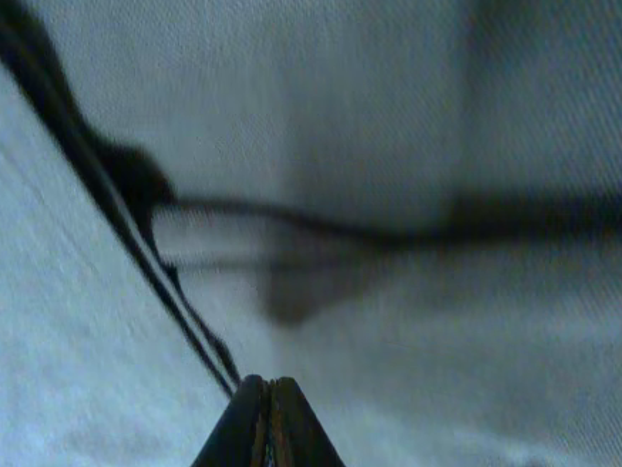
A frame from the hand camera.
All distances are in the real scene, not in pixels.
Prompt: Based on this photo, what's the distance between the spot at x=26, y=145 and the spot at x=305, y=49?
Response: 71 millimetres

Prompt: How far does the spot at x=511, y=124 lie from the point of view of this shot?
Response: 82 millimetres

Prompt: What depth does the camera see the spot at x=527, y=64 at?
Response: 77 millimetres

Prompt: Identify whichever of the spot at x=457, y=116 and the spot at x=355, y=331 lies farther from the camera.
Response: the spot at x=355, y=331

Prompt: What's the range from the camera to the spot at x=305, y=49?
Response: 82 millimetres

